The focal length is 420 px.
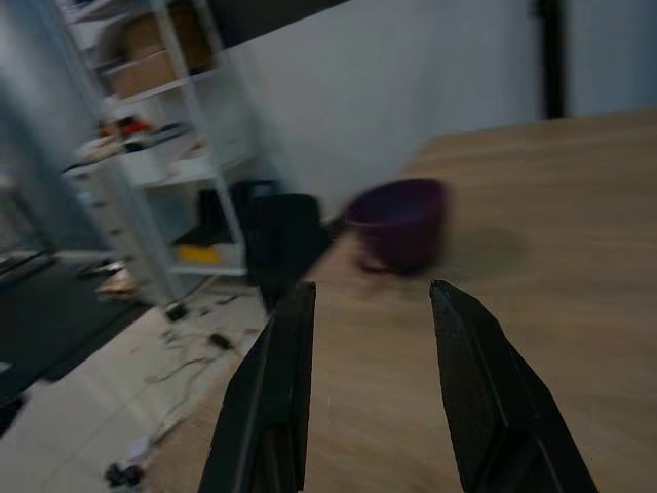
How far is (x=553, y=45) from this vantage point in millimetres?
865

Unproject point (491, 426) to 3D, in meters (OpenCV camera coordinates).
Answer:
(0.027, 0.030, 0.067)

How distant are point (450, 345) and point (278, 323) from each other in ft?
0.12

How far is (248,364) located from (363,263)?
0.978 ft

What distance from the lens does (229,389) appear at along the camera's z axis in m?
0.07

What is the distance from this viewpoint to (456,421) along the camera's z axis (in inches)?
3.22

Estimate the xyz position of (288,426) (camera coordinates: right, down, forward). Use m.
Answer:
(-0.006, 0.030, 0.066)

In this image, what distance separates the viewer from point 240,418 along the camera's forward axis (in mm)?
65

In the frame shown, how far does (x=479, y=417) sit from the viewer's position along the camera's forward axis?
71mm

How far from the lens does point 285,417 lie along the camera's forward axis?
2.56 inches

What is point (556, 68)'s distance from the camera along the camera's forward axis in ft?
2.88

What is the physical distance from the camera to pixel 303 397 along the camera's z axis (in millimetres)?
75

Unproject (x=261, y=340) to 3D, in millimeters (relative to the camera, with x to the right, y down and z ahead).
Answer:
(-13, 19, 79)

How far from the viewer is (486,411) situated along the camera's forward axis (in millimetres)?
69
